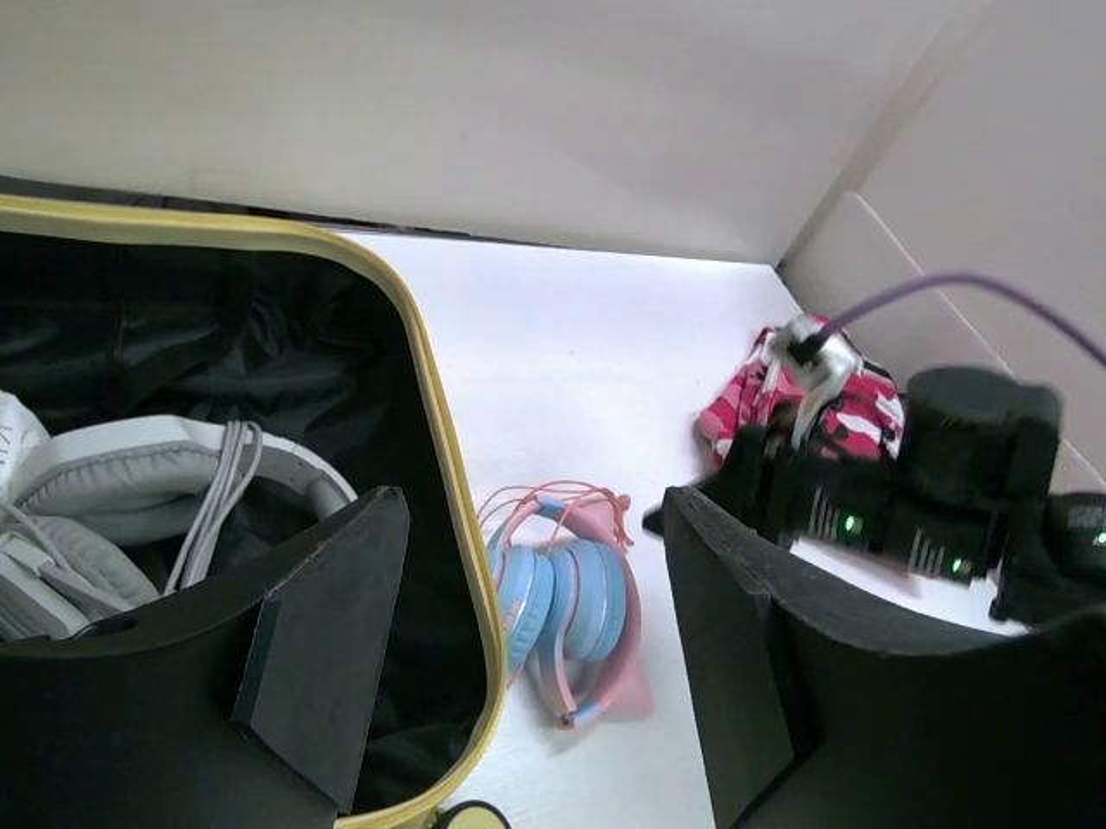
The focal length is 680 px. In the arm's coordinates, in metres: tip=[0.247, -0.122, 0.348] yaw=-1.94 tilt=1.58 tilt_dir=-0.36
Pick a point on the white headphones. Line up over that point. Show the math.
White headphones: pixel (90, 491)
Going straight down, the gripper lands at: (336, 794)
Offset right in the picture ≈ -0.173 m
Offset up in the picture ≈ 0.133 m
Picture right, in the arm's axes = (cos(yaw), sin(yaw)) = (cos(-1.94), sin(-1.94)) = (-0.361, -0.933)
Picture up, in the arm's axes = (-sin(yaw), cos(yaw)) = (0.933, -0.361)
Move = offset right × picture right + offset up × picture up = -0.173 × (-0.361, -0.933) + 0.133 × (0.933, -0.361) = (0.187, 0.113) m
Target = tip + move = (0.247, -0.122) + (0.187, 0.113) = (0.434, -0.009) m
Distance to move = √(0.187² + 0.113²) = 0.218 m
Lined up to begin with (within 0.02 m)? 0.218 ≥ 0.02, so no
